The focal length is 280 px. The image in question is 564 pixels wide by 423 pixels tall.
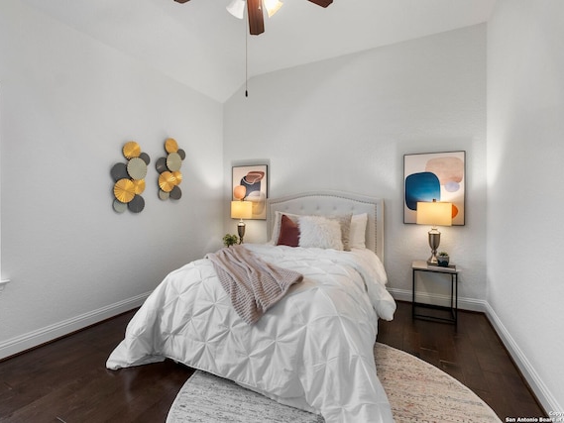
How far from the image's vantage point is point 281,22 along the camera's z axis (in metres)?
3.10

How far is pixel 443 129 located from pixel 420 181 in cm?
64

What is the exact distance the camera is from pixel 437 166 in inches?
128

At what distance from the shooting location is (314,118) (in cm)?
391

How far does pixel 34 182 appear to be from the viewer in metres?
2.26

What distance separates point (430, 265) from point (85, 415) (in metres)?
3.12

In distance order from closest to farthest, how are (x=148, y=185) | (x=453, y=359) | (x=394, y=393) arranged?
(x=394, y=393)
(x=453, y=359)
(x=148, y=185)

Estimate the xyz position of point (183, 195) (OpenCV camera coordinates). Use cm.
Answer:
(-134, -22, 378)

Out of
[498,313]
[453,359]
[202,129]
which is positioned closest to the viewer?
[453,359]

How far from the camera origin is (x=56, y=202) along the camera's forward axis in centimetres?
241

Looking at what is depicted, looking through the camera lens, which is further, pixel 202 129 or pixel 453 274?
pixel 202 129

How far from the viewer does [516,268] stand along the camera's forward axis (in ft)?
7.18

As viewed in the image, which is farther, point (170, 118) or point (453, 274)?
point (170, 118)

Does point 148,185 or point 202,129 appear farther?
point 202,129

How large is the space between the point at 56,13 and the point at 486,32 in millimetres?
4206

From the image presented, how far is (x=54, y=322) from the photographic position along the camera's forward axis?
2.41 m

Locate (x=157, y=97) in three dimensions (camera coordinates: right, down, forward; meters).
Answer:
(-1.51, -1.37, 3.35)

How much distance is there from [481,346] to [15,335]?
377cm

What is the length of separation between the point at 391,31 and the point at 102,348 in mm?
4329

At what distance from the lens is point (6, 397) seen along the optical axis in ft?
5.51

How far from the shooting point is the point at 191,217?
391cm

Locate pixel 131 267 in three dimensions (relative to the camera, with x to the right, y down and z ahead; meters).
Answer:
(-1.69, 0.63, 3.10)

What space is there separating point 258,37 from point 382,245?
9.53 feet
